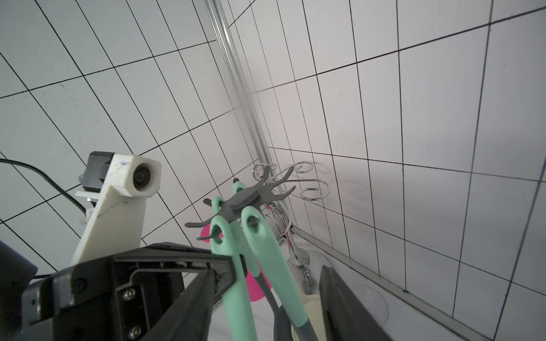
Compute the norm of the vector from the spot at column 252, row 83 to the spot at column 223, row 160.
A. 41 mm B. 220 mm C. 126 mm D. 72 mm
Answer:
B.
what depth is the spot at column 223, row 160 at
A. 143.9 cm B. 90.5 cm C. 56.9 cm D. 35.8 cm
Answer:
C.
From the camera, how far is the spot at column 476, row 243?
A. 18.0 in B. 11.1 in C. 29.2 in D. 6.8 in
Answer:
B.
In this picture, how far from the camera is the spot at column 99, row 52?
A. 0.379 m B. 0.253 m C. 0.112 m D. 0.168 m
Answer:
A.
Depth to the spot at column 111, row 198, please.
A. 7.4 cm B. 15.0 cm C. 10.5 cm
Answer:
B.
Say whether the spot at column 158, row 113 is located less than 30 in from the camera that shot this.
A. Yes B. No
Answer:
A.
